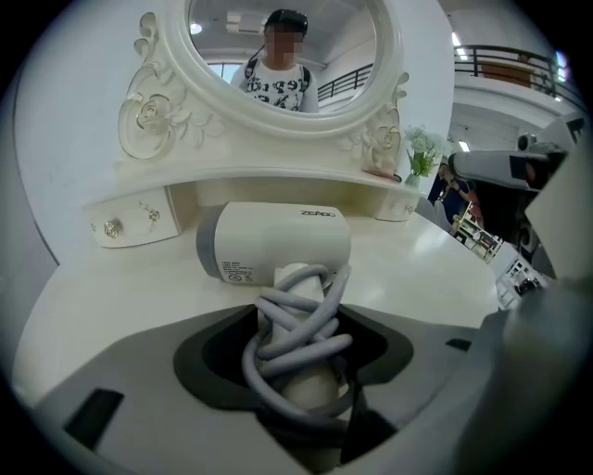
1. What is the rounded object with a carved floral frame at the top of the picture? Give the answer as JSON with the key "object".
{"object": "mirror"}
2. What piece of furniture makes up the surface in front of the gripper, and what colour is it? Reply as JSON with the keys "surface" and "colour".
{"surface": "dressing table", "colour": "cream white"}
3. Say the depth of the point at x=346, y=117. (Unit: centimetres)
23.5
4. What is the distance between the camera and the barrel at x=279, y=244? (Unit: centimetres)
9.6
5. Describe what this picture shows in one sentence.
A wide-angle view from a gripper shows a hair dryer with its grey cord wrapped around the handle, lying on a cream dressing table with an ornate mirror that reflects a person in a black and white top.
6. Where along the depth axis is the point at x=360, y=290, counting from the camera? (Unit: centimetres)
14.0
